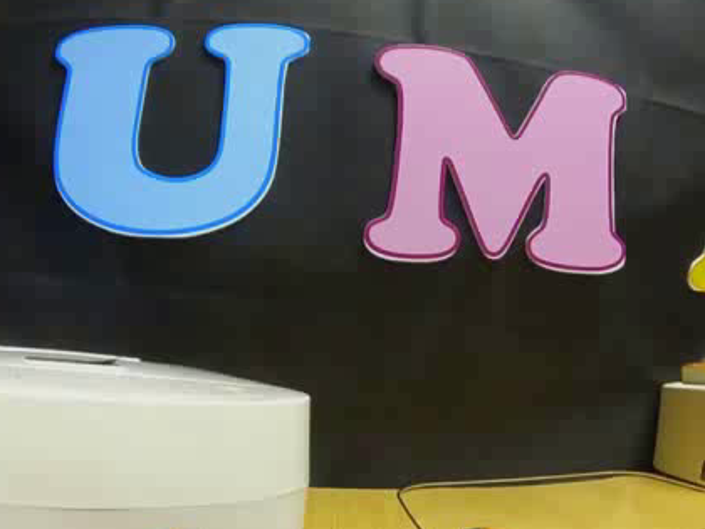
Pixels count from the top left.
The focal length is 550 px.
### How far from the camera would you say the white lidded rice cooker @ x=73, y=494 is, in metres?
0.16 metres

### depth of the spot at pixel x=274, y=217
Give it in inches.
24 inches

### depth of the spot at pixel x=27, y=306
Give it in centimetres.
57 centimetres

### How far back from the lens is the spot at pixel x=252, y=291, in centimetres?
61 centimetres

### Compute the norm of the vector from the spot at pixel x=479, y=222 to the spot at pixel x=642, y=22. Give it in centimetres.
49 centimetres

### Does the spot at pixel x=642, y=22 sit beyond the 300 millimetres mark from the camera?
yes

